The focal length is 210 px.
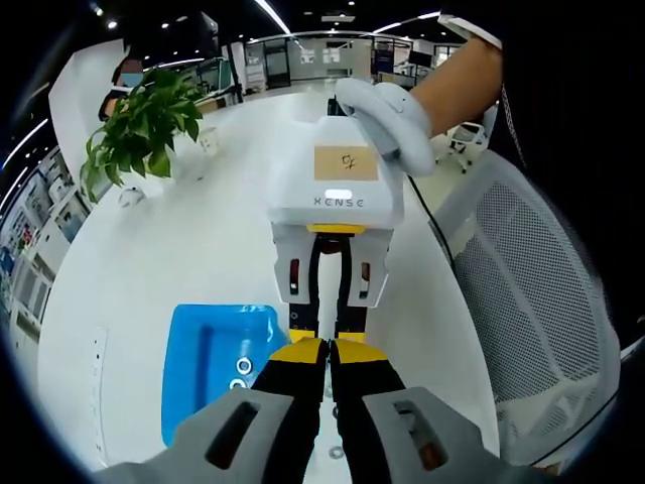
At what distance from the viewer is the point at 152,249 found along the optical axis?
0.315 metres

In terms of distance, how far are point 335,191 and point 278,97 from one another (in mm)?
1528

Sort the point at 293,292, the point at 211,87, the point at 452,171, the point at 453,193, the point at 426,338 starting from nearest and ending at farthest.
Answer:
1. the point at 293,292
2. the point at 426,338
3. the point at 453,193
4. the point at 452,171
5. the point at 211,87

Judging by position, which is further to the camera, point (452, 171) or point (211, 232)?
point (452, 171)

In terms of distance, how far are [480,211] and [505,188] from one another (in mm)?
59

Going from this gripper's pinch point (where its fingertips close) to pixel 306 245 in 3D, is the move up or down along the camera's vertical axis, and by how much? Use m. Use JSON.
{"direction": "up", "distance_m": 0.057}

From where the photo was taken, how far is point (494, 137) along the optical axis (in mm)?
204

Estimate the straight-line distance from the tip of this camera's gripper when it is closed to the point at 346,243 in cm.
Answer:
6.9

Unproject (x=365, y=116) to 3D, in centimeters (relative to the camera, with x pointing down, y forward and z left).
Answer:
(-5.7, 8.3, -1.7)

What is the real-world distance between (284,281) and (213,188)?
15.49 inches

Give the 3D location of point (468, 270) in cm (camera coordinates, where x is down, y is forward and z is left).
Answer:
(4.4, 28.8, -22.8)

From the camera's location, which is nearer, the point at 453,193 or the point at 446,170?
the point at 453,193

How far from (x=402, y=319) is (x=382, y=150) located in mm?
202

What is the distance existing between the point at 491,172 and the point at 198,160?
742mm

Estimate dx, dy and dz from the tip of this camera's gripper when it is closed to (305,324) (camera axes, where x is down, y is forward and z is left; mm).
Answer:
(3, 39, 20)

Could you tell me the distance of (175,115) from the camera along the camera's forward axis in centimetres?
31.7

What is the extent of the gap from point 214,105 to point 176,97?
243.9 cm

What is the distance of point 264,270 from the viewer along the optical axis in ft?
0.917

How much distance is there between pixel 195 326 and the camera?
0.204 metres

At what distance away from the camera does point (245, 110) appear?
1.001 m

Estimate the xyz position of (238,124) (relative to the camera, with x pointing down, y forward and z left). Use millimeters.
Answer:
(-531, 787, 395)

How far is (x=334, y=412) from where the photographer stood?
0.527 feet

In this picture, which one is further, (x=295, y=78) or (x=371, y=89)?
(x=295, y=78)

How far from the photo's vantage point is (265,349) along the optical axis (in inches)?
8.12

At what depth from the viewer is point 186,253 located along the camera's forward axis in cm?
30.4

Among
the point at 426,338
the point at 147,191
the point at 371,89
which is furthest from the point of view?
the point at 147,191

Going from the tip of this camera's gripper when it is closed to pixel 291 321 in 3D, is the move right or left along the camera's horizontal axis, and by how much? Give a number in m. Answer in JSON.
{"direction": "left", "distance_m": 0.031}
